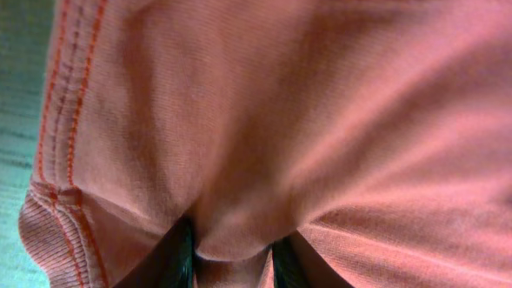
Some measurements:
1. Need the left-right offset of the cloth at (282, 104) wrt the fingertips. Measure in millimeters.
Around 15 mm to the right.
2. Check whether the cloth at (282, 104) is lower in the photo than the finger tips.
No.
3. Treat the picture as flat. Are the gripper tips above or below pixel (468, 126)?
In the picture, the gripper tips are below pixel (468, 126).
